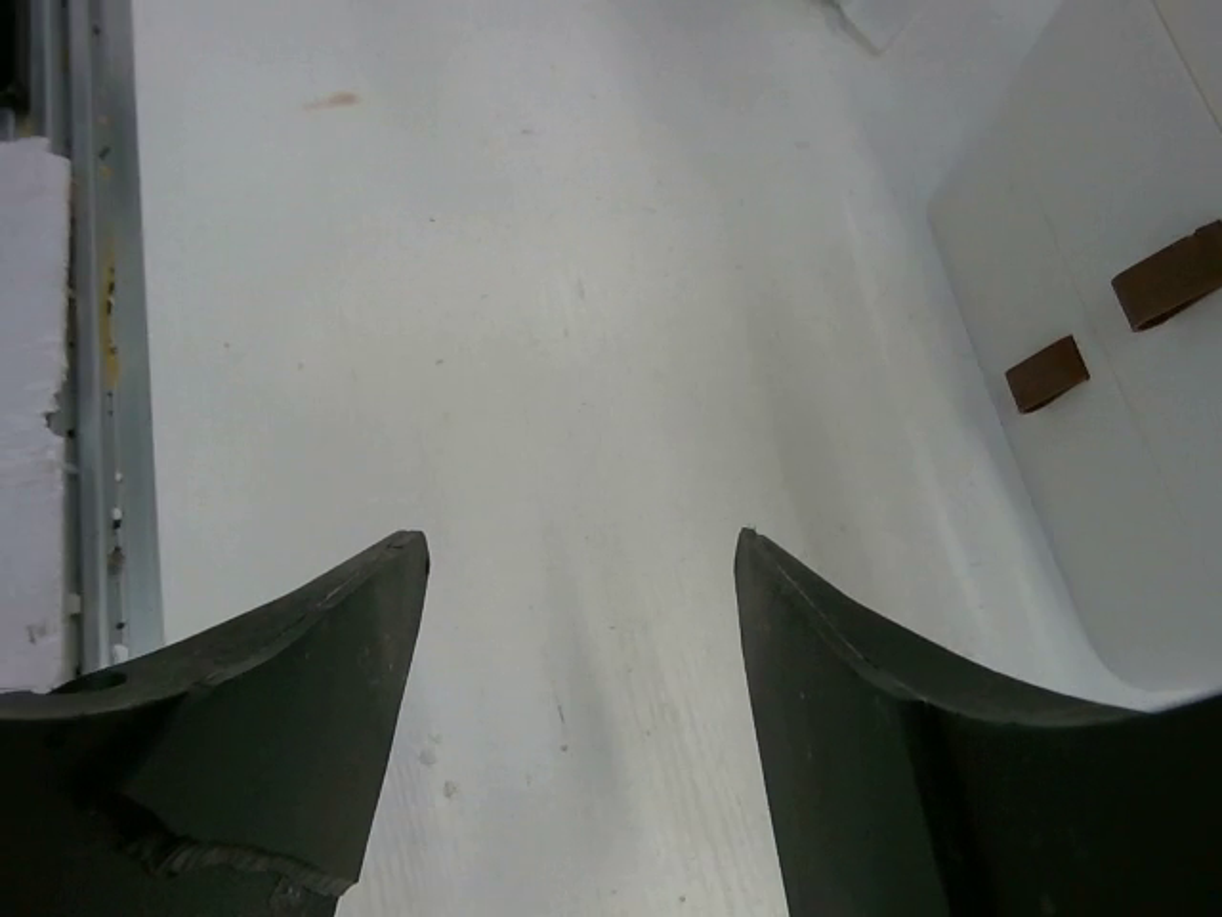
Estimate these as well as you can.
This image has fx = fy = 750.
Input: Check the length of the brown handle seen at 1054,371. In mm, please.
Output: Approximately 32 millimeters.
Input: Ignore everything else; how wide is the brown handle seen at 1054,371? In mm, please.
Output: Around 20 millimeters across.
